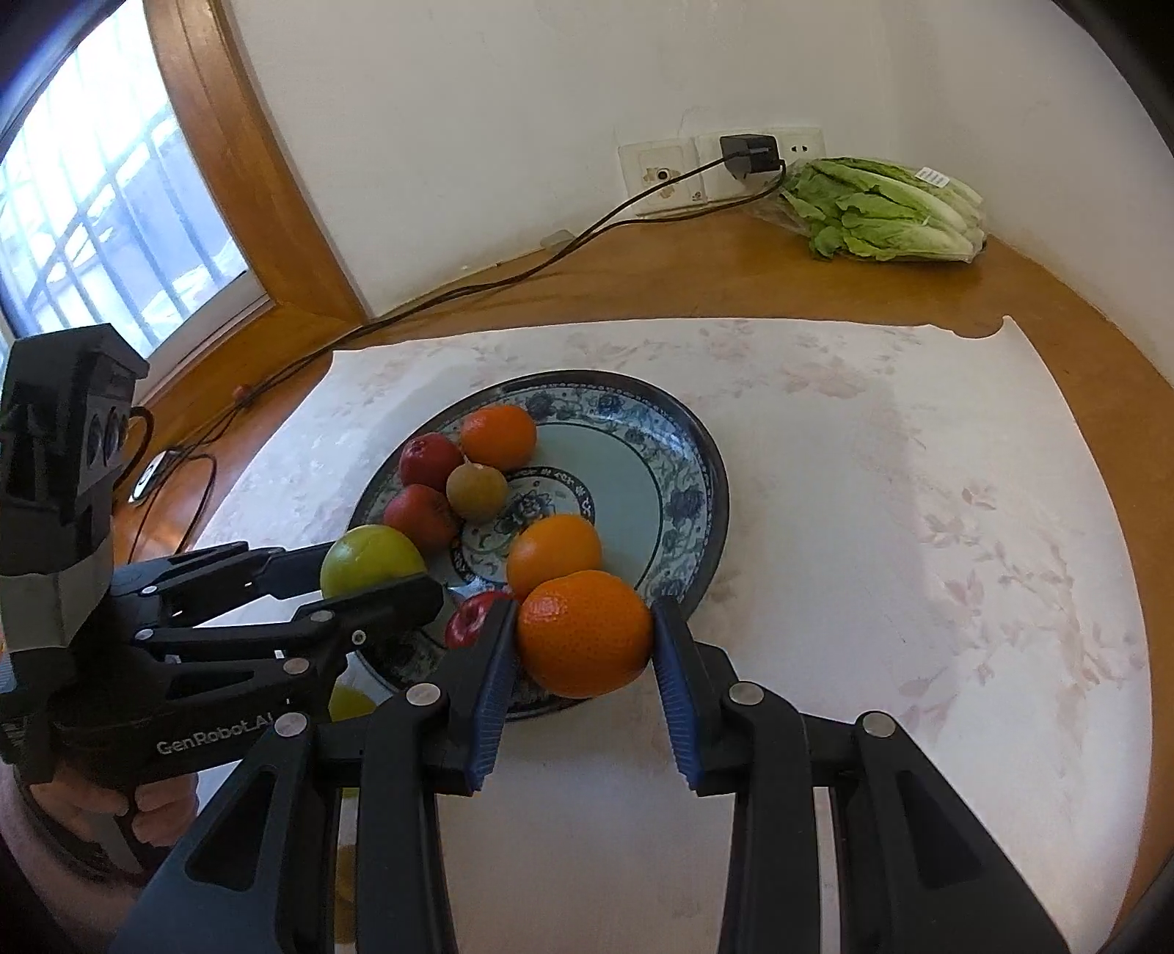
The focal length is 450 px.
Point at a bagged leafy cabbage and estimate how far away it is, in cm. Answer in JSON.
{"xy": [858, 207], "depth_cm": 27.8}
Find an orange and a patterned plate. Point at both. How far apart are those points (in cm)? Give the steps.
Orange: at (585, 627), depth ≈ 10.4 cm
Patterned plate: at (621, 455), depth ≈ 20.6 cm
Offset in the image plane ≈ 5.3 cm
Depth offset = 20.6 − 10.4 = 10.2 cm
Total distance = √(offset in the image plane² + depth offset²) = √(5.3² + 10.2²) = 11.5 cm
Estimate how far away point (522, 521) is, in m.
0.198
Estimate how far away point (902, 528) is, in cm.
14.9
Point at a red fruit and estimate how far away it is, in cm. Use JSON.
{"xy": [417, 511], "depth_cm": 18.2}
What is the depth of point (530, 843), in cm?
11.6
